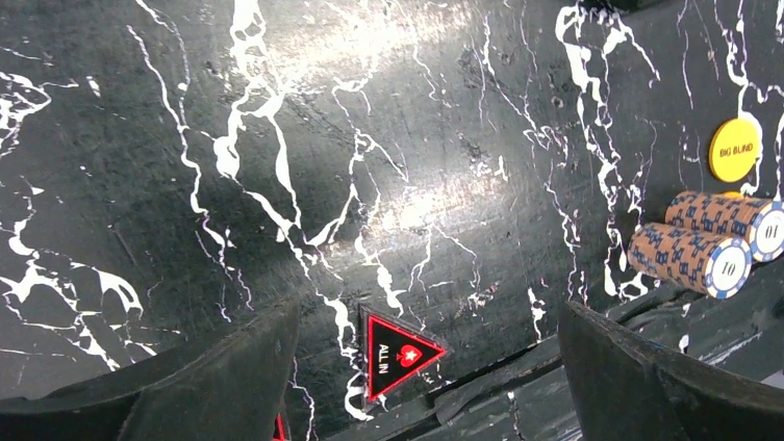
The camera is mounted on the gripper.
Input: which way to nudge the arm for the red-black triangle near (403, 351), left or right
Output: left
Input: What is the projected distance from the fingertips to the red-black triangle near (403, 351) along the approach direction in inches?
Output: 2.1 in
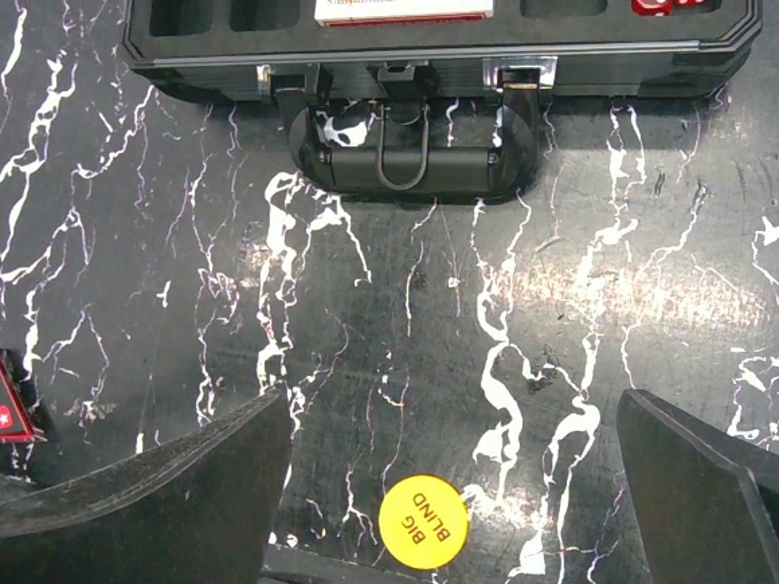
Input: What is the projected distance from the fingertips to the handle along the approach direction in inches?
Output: 7.2 in
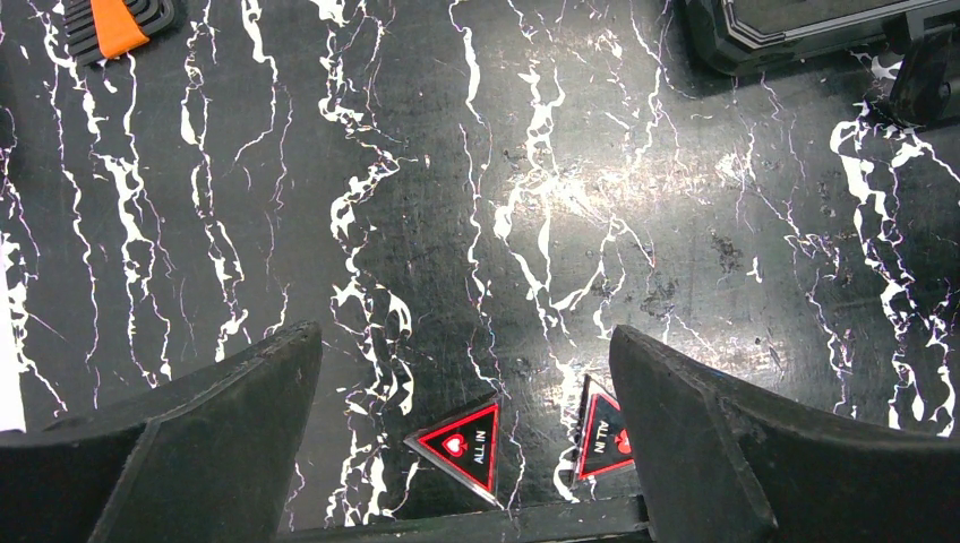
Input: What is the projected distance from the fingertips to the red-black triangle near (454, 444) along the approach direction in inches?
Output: 1.4 in
